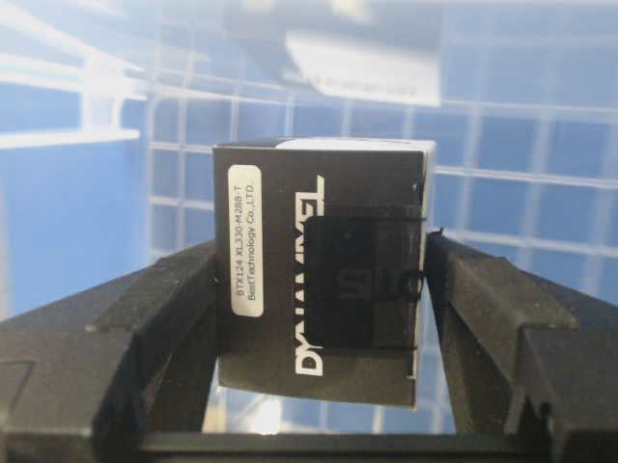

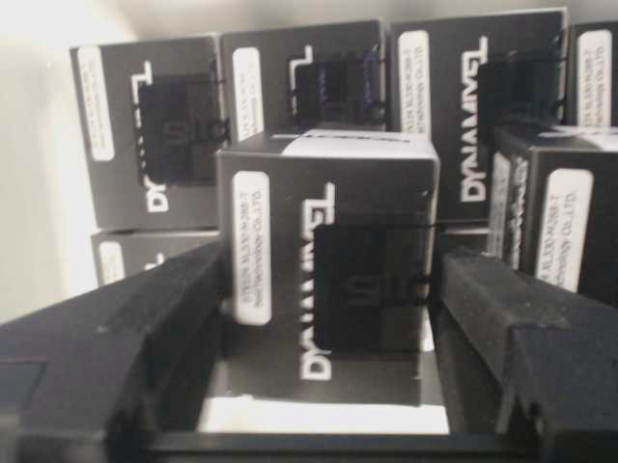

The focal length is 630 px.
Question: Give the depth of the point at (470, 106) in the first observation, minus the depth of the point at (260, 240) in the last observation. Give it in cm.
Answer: 6.5 cm

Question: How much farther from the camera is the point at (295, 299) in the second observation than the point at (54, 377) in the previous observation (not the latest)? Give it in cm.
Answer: 6.5 cm

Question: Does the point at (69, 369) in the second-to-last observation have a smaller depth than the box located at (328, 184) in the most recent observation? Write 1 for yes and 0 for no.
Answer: 1

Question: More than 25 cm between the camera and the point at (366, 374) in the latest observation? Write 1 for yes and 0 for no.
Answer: 0

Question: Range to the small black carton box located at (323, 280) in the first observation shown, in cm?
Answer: 13.6 cm

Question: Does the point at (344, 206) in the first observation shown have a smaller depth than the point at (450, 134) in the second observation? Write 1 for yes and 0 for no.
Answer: 1

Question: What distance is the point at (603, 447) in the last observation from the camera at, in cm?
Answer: 6.8 cm

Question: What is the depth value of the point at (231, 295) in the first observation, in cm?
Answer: 14.2 cm

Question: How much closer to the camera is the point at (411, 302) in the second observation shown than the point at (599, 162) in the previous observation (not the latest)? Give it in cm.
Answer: 5.7 cm

